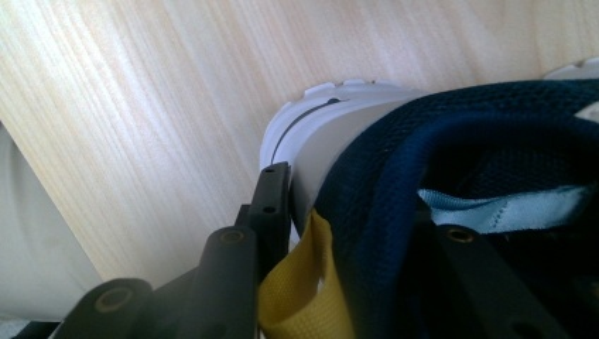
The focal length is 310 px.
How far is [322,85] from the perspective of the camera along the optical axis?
145mm

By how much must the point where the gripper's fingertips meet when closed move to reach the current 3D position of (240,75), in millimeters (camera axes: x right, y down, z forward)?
(-37, -51, 35)

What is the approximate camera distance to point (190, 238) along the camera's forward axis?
6.64 inches

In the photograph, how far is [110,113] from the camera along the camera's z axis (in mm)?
156

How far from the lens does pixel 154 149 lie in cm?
15.8

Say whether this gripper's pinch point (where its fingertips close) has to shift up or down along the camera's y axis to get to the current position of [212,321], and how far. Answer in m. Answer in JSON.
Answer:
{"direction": "down", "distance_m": 0.018}

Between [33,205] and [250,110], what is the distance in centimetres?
23.1

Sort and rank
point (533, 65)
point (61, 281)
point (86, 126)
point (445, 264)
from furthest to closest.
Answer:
1. point (61, 281)
2. point (86, 126)
3. point (533, 65)
4. point (445, 264)

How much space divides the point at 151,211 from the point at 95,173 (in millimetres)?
36

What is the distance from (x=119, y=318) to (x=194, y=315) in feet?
0.049

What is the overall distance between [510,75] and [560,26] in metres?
0.027

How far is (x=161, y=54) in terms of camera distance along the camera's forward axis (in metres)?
0.147

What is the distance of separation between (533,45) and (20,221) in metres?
0.365

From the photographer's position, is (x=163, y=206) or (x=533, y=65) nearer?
(x=533, y=65)

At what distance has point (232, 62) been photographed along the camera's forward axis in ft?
0.478

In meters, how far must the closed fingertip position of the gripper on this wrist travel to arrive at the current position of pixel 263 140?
0.053

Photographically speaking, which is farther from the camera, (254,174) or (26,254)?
(26,254)

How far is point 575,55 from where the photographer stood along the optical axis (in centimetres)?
13.5

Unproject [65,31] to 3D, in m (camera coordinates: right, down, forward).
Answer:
(-0.113, -0.067, 0.148)

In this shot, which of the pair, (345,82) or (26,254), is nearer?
(345,82)

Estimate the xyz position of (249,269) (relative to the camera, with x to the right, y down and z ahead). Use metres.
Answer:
(-0.010, 0.020, 0.061)

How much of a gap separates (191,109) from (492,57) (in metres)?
0.143

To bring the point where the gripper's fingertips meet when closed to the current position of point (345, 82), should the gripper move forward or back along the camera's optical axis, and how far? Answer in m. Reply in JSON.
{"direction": "forward", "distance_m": 0.032}

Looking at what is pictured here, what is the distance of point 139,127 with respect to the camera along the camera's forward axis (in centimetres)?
15.6

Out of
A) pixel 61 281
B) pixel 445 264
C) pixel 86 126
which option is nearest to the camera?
pixel 445 264

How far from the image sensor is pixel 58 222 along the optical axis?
248mm

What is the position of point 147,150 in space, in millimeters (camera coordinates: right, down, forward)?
(-78, -10, 159)
